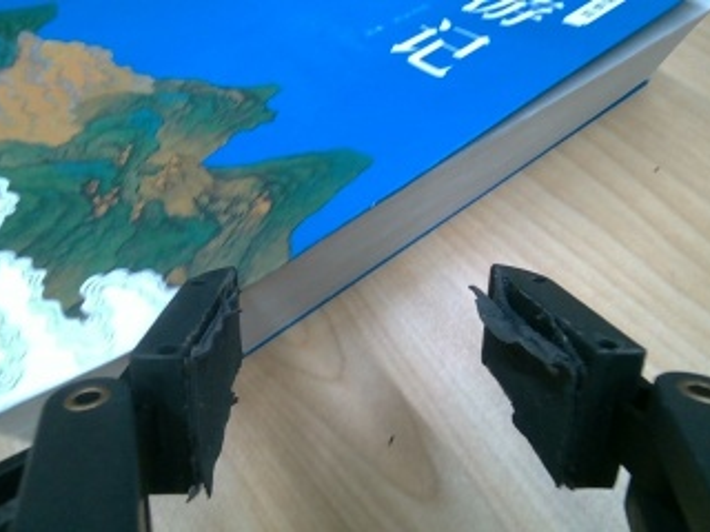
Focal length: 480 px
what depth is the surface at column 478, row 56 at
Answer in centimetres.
That's 14.3 cm.
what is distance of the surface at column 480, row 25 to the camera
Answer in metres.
Approximately 0.153 m.
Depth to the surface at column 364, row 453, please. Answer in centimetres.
The surface at column 364, row 453 sits about 12.0 cm away.
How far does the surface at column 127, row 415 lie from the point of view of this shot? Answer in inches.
Somewhere near 2.3 in.
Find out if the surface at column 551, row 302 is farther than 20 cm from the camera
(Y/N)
N
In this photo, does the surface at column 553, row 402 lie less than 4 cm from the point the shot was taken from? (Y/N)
N
